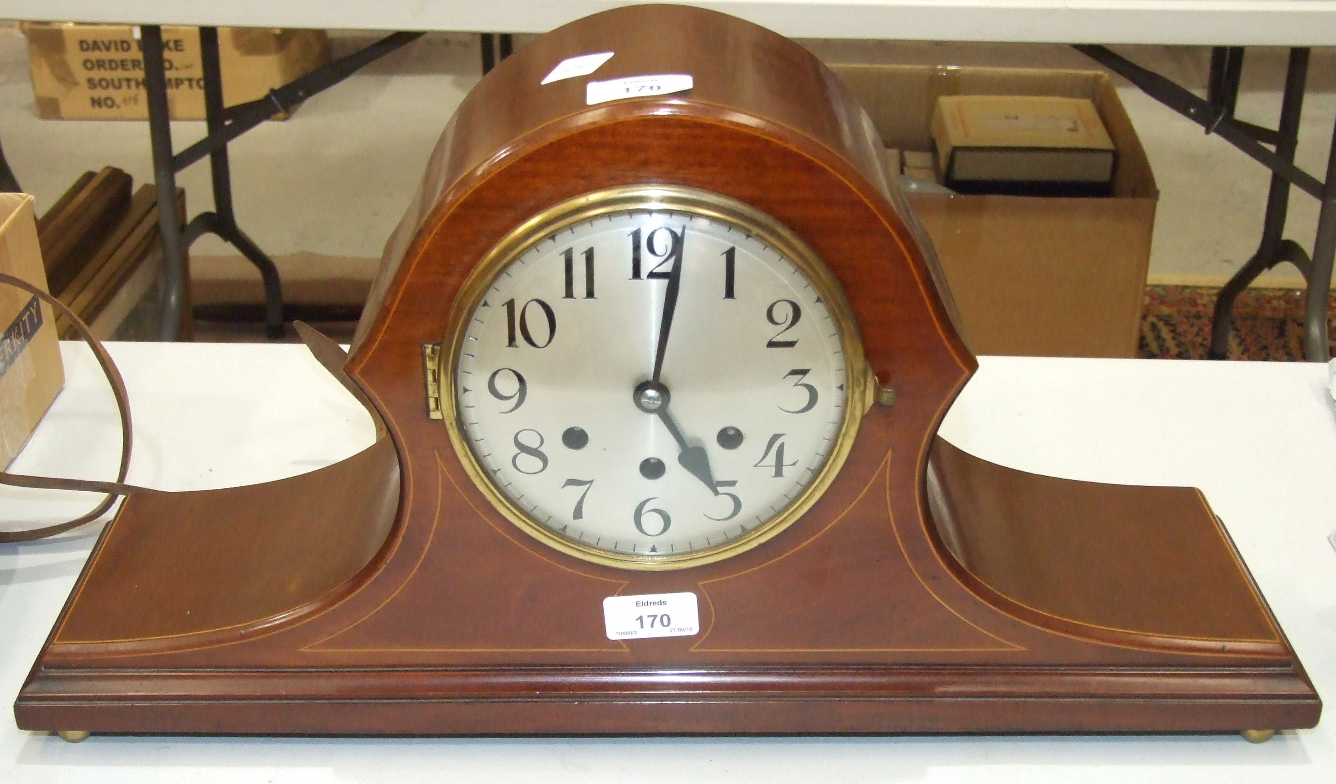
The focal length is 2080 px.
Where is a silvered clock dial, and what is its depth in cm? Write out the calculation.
Location: (653, 375)
Opposite edges: (445, 371), (866, 384)
Span in pixels = sqrt((866 - 445)**2 + (384 - 371)**2) = 421 px
Real span ~ 16.2 cm
Distance from the camera = focal length * real span / span in pixels = 2080 * 16.2 / 421 = 80.0 cm
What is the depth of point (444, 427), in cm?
81.6
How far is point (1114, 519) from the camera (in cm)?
90.3
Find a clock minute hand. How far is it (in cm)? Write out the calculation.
Location: (668, 301)
Opposite edges: (679, 440), (684, 226)
Span in pixels = sqrt((684 - 679)**2 + (440 - 226)**2) = 214 px
Real span ~ 8.1 cm
Distance from the camera = focal length * real span / span in pixels = 2080 * 8.1 / 214 = 78.7 cm
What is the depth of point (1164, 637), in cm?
84.8
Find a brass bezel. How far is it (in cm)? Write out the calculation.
Location: (655, 202)
Opposite edges: (446, 326), (871, 382)
Span in pixels = sqrt((871 - 446)**2 + (382 - 326)**2) = 429 px
Real span ~ 16.2 cm
Distance from the camera = focal length * real span / span in pixels = 2080 * 16.2 / 429 = 78.5 cm
